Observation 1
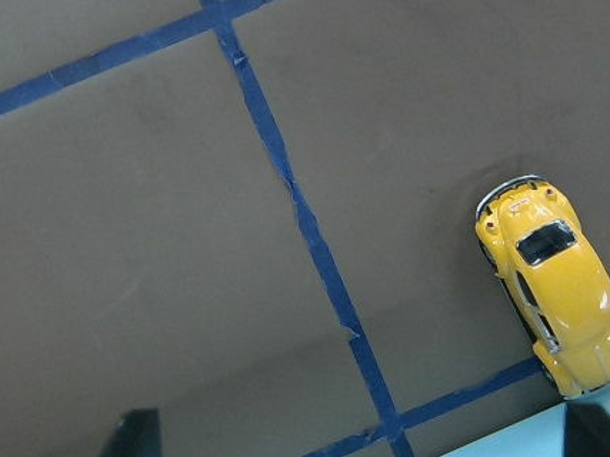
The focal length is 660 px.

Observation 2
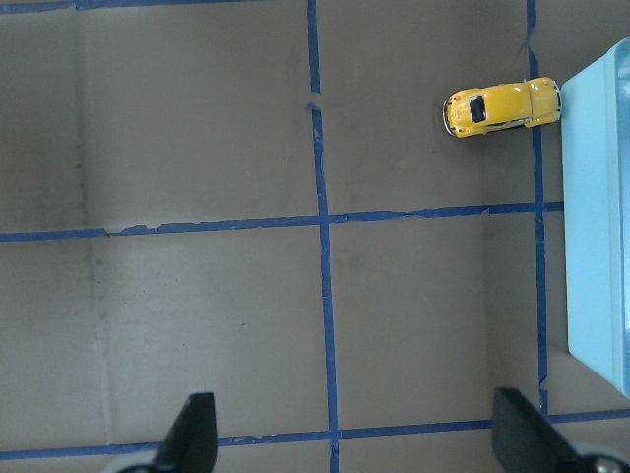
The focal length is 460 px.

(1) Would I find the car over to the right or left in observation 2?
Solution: right
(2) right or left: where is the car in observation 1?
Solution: right
